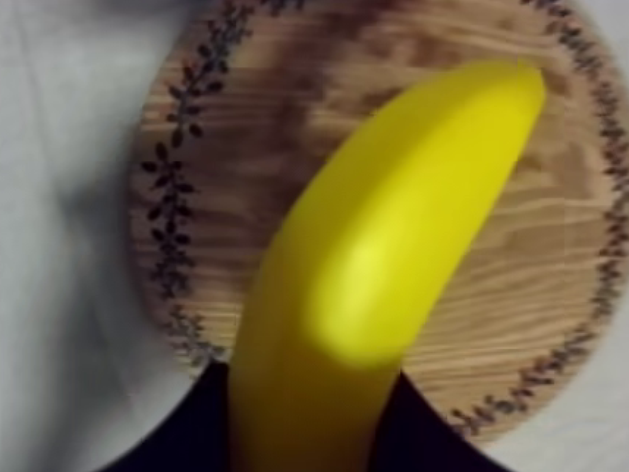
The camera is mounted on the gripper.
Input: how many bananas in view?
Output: There is one banana.
Input: Using depth, how far is the spot at <552, 115> from the wooden board near <239, 164>?
Output: 7.2 in.
Input: The wooden board near <239, 164> is how far from the camera?
Output: 11.0 in.
Input: Say the depth of the spot at <296, 145>.
Output: 11.3 in.
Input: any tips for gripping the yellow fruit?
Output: grip gently around the middle
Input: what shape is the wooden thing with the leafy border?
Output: round, like a disc
